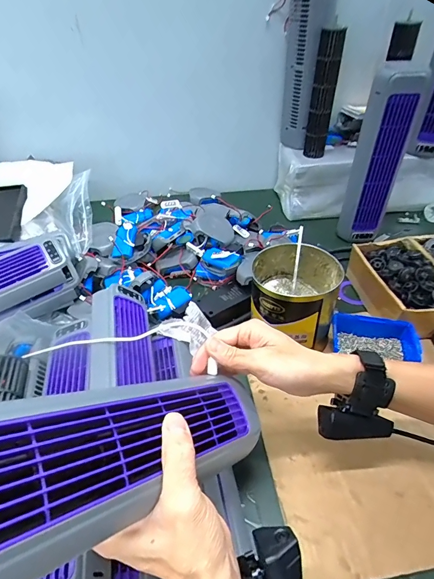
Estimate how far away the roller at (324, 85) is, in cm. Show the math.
Opposite edges: (334, 28), (311, 158)
Physical size ≈ 27.0 cm
Size in pixels = √((334 − 311)² + (158 − 28)²) = 132 px
Focal length ≈ 350 px
Distance = focal length × physical size ÷ size in pixels = 350 × 27.0 ÷ 132 = 71.6 cm
